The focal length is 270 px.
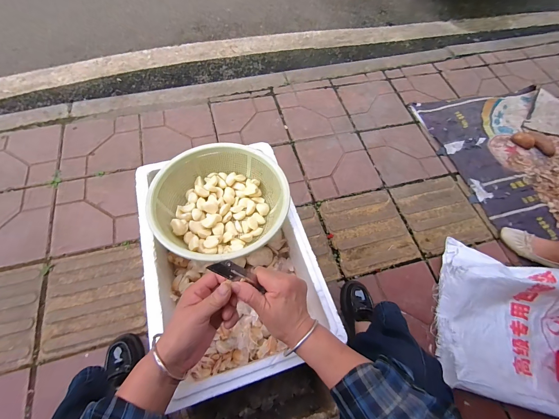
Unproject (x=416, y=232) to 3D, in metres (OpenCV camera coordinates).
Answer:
(0.508, 0.086, 0.993)

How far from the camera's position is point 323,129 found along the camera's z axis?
1192mm

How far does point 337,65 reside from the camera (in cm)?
139.9

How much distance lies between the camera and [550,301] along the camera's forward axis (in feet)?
2.721

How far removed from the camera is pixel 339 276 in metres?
0.900

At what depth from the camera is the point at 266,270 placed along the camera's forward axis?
356 mm

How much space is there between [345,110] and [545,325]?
1.069 meters

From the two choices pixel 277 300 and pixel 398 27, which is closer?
pixel 277 300

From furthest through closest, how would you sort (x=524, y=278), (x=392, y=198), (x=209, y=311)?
(x=392, y=198)
(x=524, y=278)
(x=209, y=311)

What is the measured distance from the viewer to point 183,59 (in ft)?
4.651

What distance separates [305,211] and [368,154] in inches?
15.81

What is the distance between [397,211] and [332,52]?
1.044 m

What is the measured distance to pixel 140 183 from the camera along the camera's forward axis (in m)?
0.542

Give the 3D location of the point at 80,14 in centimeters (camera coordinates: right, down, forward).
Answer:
(-107.9, -105.2, 144.7)

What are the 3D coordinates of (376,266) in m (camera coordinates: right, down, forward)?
(0.333, 0.195, 0.922)

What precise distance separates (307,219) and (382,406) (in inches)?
27.89

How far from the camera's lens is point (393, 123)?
1.238 metres

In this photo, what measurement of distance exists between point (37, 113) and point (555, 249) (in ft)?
6.873

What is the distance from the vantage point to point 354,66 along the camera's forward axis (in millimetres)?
1397

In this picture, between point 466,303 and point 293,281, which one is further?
point 466,303

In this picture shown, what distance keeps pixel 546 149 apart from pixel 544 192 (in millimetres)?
232

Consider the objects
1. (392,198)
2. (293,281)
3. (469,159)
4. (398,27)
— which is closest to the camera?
(293,281)

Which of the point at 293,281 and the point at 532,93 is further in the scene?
the point at 532,93
